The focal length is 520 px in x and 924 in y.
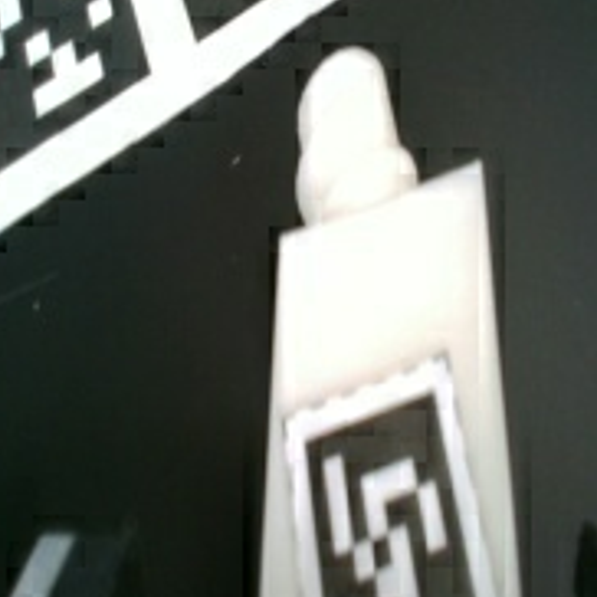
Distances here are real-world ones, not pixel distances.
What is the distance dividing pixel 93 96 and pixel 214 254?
4.7 cm

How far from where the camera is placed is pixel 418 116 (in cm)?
13.6

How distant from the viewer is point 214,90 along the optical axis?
144 mm

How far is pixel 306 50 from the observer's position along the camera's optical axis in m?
0.146

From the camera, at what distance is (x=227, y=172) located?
0.446 feet

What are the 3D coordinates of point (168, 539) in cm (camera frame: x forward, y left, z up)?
(10.9, 2.7, -2.8)

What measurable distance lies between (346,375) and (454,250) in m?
0.021

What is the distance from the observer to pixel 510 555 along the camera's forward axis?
6.7 cm

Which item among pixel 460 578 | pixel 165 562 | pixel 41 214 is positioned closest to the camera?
pixel 460 578

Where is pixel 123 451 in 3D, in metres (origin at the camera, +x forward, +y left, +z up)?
(0.116, 0.038, -0.019)

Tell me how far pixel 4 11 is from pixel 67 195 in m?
0.047

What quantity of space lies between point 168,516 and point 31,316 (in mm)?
46

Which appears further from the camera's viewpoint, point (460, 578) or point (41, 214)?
point (41, 214)

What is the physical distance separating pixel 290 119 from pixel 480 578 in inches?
3.59

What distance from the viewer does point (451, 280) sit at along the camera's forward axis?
79mm

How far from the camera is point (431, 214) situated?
8.3 cm

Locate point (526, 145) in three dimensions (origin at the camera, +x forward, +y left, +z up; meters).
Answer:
(0.131, -0.059, 0.022)

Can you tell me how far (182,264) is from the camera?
129 mm

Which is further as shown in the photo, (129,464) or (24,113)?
(24,113)

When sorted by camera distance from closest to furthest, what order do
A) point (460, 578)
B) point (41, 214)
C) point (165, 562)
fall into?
1. point (460, 578)
2. point (165, 562)
3. point (41, 214)

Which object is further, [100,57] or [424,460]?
[100,57]

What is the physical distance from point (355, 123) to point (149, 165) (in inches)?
2.45

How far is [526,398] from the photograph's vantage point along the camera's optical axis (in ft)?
0.364
